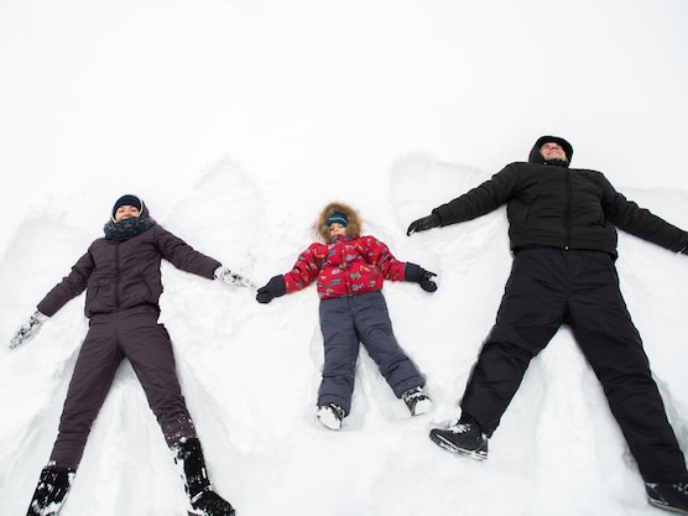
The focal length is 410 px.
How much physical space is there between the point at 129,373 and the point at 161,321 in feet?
1.29

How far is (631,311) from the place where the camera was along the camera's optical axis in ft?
8.73

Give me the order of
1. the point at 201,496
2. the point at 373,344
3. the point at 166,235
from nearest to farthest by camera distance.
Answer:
the point at 201,496 < the point at 373,344 < the point at 166,235

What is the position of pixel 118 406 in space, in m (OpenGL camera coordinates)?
(-1.40, -0.92, -2.53)

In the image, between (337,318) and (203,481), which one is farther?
(337,318)

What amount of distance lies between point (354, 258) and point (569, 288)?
1.36 meters

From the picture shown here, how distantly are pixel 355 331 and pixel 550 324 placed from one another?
3.85ft

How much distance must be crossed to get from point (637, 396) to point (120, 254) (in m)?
3.36

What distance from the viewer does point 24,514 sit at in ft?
7.51

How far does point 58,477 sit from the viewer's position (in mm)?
2230

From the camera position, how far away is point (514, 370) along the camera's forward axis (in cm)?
231

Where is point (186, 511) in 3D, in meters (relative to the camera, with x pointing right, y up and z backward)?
(-0.86, -1.38, -2.22)

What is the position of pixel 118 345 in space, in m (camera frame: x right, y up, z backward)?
(-1.43, -0.56, -2.58)

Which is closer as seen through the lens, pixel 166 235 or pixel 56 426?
pixel 56 426

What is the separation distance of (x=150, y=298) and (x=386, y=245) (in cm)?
168

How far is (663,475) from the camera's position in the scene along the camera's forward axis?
1986 millimetres

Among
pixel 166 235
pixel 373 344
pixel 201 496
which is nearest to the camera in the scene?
pixel 201 496

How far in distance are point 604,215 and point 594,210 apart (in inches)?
9.0

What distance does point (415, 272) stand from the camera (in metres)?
2.77

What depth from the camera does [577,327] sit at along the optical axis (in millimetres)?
2404

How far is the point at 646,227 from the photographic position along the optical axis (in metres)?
2.83

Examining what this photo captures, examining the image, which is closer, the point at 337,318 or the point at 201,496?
the point at 201,496

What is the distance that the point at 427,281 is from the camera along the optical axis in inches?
109
